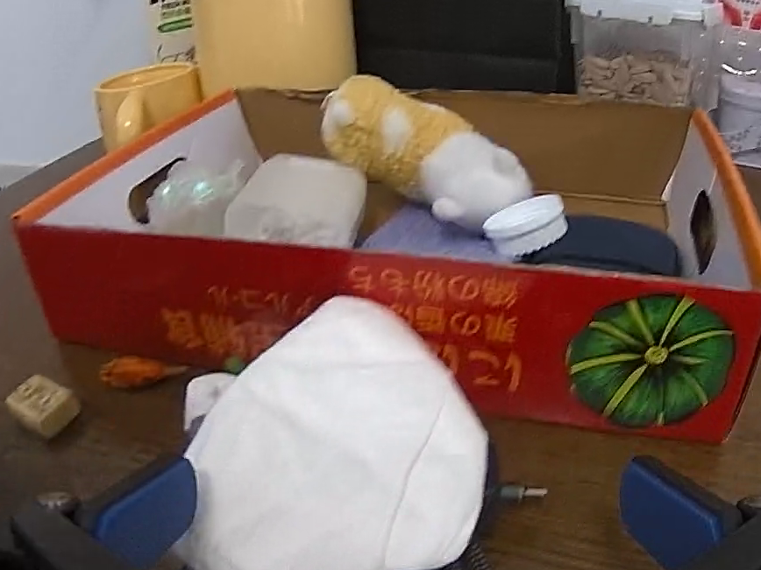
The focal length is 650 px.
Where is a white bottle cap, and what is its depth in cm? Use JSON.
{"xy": [529, 225], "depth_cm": 30.0}
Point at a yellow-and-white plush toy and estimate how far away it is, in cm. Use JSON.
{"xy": [411, 146], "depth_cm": 36.5}
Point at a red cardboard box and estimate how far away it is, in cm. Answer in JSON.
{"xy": [552, 344], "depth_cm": 22.1}
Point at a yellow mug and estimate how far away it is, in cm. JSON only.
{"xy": [138, 99], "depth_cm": 47.4}
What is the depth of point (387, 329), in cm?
21.7
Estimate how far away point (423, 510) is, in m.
0.167
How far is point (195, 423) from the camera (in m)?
0.243
